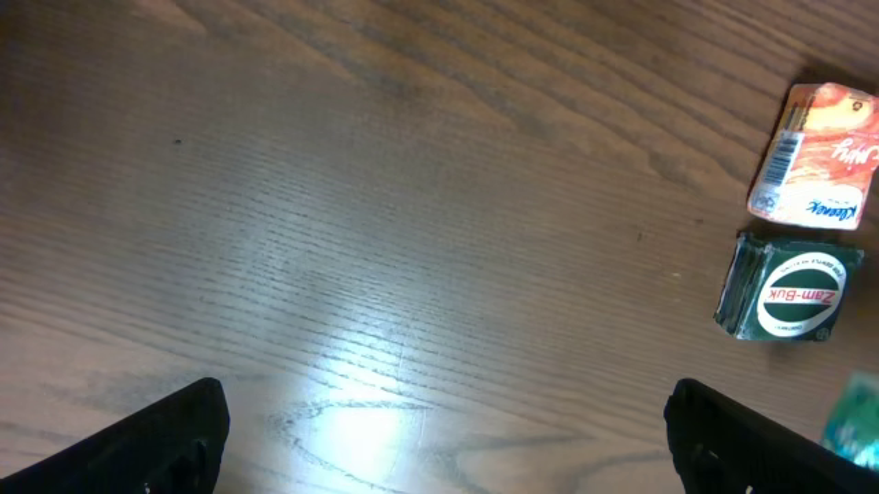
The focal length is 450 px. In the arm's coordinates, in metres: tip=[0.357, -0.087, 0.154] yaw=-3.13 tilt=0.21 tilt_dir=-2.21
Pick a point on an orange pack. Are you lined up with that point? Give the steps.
Orange pack: pixel (811, 190)
Where the gripper would land: (403, 224)
Gap right in the image ≈ 0.220 m
Gap up in the image ≈ 0.023 m
Image right, in the arm's axes = (cos(yaw), sin(yaw)) = (cos(-3.13), sin(-3.13)) = (-1.000, -0.012)
Image up, in the arm's axes = (-sin(yaw), cos(yaw)) = (0.012, -1.000)
Move = gap right · image right + gap up · image up = 0.220 · (-1.000, -0.012) + 0.023 · (0.012, -1.000) = (-0.220, -0.026) m
New position = tip + move = (0.357, -0.087) + (-0.220, -0.026) = (0.137, -0.113) m
Distance to move = √((-0.220)² + (-0.026)²) = 0.222 m
Lined up (within 0.02 m)? 0.222 ≥ 0.02, so no
